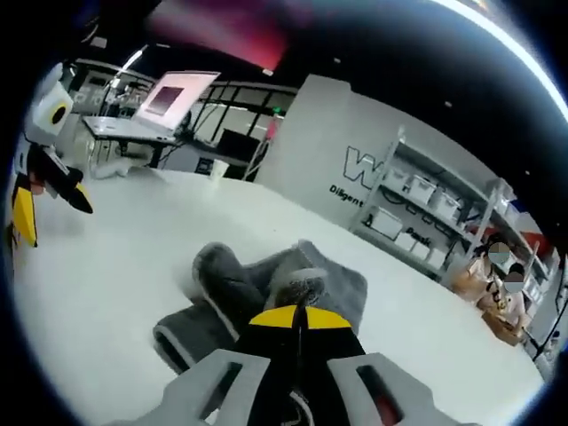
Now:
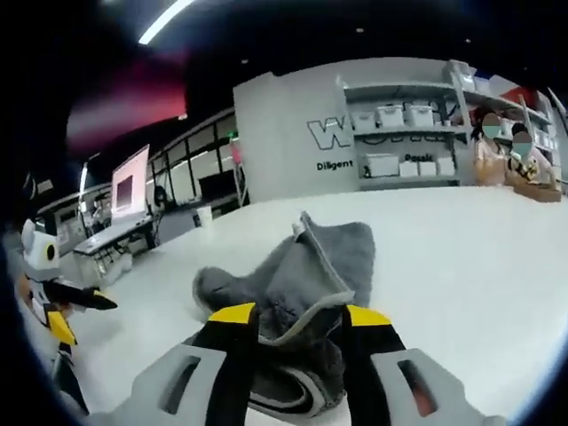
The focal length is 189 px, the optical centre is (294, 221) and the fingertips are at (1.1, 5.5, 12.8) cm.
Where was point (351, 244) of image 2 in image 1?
[350, 292]
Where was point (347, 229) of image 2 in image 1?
[349, 275]
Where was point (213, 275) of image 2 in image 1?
[228, 259]
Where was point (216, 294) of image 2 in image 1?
[227, 283]
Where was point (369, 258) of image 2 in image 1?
[359, 313]
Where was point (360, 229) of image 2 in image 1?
[360, 282]
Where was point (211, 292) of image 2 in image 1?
[222, 278]
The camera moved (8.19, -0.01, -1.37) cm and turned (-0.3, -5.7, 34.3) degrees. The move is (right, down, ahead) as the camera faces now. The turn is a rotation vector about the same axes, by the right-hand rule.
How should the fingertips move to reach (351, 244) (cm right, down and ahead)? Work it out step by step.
Same point in image 1: (350, 292)
Lens distortion: too large to triangulate
Depth ≈ 30.7 cm
Right of the camera ≈ 9.6 cm
Down from the camera ≈ 3.9 cm
Offset = (right, down, depth) - fingertips = (9.6, 3.9, 30.7) - (1.1, 5.5, 12.8) = (8.5, -1.6, 17.9) cm
Between the fingers? no
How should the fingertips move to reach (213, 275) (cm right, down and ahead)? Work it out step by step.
Same point in image 1: (228, 259)
Lens distortion: too large to triangulate
Depth ≈ 20.6 cm
Right of the camera ≈ -9.8 cm
Down from the camera ≈ 6.5 cm
Offset = (right, down, depth) - fingertips = (-9.8, 6.5, 20.6) - (1.1, 5.5, 12.8) = (-10.9, 1.0, 7.8) cm
Between the fingers? no
